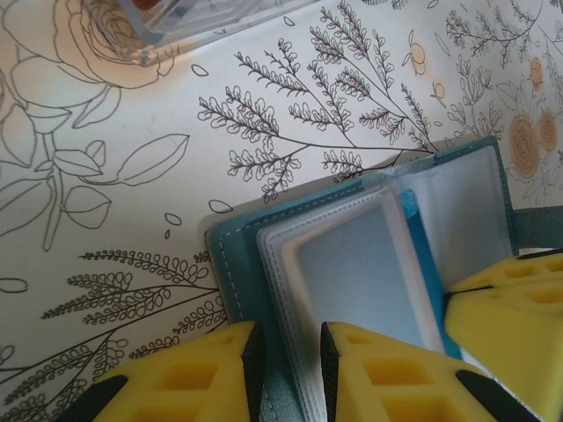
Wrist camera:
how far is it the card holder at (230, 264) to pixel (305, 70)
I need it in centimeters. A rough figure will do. 7 centimeters
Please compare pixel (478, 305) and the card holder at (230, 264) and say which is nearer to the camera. the card holder at (230, 264)
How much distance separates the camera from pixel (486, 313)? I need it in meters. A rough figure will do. 0.11 meters
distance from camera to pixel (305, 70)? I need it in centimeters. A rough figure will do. 11 centimeters
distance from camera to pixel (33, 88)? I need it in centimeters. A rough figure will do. 7 centimeters
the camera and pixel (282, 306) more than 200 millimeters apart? no
